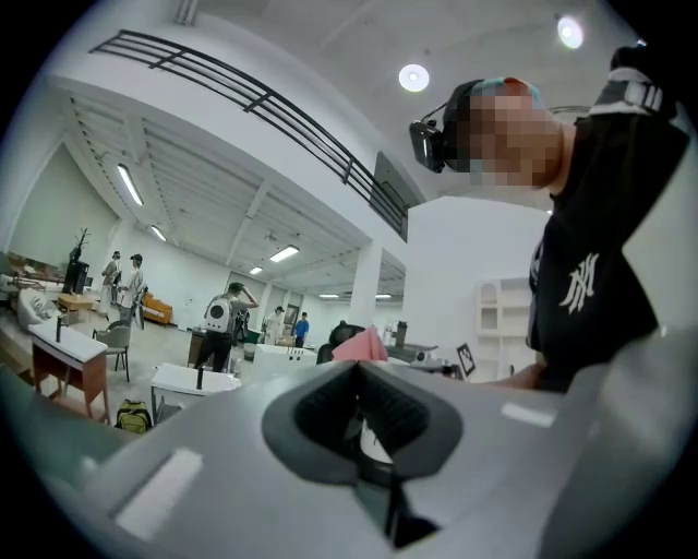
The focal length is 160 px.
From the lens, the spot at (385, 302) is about 540.4 centimeters away.
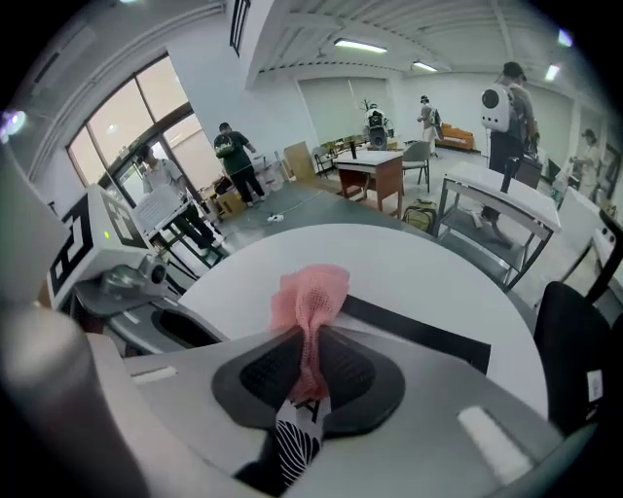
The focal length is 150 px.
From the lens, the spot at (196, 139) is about 236.4 centimeters away.
